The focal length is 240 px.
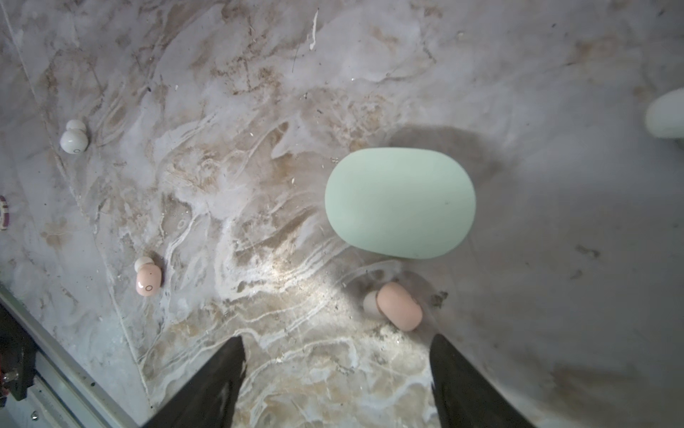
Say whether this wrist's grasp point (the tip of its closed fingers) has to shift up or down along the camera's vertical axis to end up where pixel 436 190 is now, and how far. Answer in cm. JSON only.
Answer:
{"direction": "up", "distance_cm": 5.8}

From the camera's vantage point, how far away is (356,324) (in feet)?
0.424

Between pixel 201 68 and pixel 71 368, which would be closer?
pixel 201 68

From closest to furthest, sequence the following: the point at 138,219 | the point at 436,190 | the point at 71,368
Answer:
the point at 436,190, the point at 138,219, the point at 71,368

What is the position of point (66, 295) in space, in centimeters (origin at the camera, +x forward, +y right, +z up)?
(24.4, -27.7, -7.9)

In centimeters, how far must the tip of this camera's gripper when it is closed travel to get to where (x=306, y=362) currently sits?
6.0

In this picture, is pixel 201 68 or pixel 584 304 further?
pixel 201 68

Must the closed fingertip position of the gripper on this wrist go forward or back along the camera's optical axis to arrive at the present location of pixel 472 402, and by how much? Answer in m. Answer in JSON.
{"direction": "back", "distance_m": 0.029}

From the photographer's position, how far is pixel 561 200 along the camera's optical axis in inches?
3.74

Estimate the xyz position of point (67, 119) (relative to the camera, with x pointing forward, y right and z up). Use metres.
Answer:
(0.228, -0.259, 0.083)

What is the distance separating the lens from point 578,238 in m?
0.094

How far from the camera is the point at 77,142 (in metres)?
0.208

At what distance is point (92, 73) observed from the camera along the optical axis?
0.686 ft

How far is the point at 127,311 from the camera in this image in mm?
206

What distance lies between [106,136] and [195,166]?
0.362ft

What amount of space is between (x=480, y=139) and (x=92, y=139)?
305 millimetres

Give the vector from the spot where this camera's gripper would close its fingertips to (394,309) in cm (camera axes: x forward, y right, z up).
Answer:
(1.4, 2.7, 0.9)

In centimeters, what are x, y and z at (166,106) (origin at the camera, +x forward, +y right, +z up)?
(17.7, -12.6, 7.3)

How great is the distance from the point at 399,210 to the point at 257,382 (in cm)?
14.3

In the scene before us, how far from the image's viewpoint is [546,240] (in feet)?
0.319

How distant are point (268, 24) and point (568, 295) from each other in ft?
0.641

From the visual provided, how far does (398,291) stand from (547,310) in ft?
0.196

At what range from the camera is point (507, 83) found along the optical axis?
0.328ft

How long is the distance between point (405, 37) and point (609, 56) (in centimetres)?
7.6

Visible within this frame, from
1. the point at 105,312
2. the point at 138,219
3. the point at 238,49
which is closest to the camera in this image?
the point at 238,49

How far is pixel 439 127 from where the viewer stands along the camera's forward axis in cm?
11.0

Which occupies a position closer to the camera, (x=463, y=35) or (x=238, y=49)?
(x=463, y=35)
